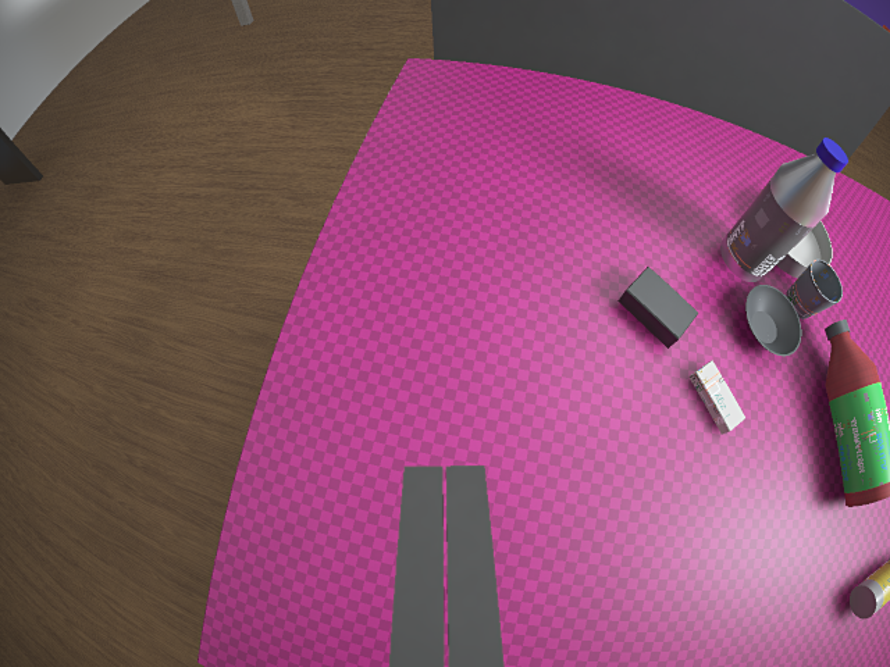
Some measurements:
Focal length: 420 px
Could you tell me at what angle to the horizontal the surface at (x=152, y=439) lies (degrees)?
0
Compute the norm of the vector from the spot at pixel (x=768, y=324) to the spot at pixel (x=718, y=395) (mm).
125
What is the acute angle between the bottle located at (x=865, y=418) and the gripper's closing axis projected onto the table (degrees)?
88
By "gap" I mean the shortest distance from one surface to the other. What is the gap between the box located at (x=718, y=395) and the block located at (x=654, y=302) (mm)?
33
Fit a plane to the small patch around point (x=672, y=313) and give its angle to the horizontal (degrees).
0
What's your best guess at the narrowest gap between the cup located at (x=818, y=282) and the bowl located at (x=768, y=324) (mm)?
16
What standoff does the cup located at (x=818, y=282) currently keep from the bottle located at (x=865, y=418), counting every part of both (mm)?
18
